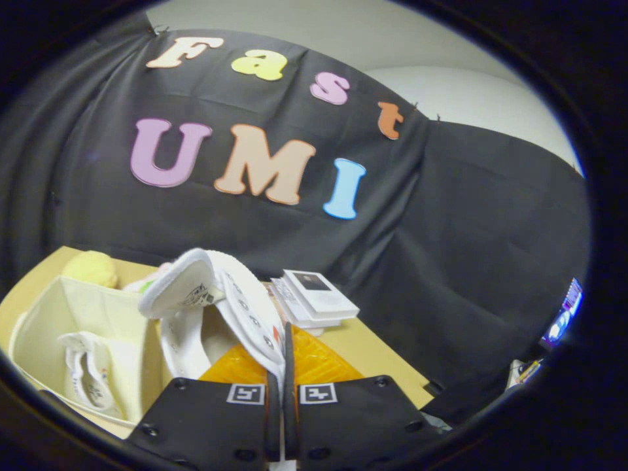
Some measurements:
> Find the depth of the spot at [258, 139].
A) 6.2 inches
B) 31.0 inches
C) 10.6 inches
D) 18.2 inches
B
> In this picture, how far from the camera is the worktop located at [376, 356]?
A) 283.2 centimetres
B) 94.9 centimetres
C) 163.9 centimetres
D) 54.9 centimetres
D
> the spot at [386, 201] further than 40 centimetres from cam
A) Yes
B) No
A
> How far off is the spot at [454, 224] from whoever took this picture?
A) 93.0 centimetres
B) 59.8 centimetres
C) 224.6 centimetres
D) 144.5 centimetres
A
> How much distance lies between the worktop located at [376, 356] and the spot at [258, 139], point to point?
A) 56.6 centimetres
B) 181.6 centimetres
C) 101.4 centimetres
C
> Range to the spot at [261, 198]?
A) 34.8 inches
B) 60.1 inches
A
